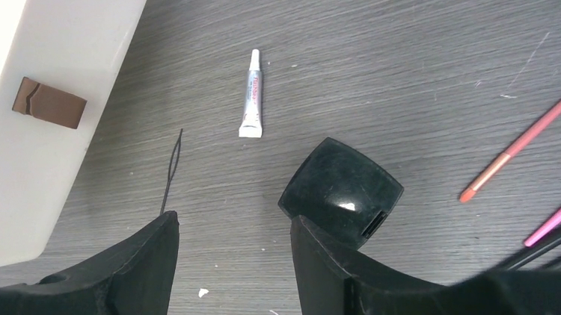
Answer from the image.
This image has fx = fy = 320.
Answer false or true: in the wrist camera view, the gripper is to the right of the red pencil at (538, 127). false
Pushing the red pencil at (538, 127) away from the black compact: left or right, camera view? right
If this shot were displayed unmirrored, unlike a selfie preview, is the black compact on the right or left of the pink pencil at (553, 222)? left
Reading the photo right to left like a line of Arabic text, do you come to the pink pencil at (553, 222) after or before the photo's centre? before
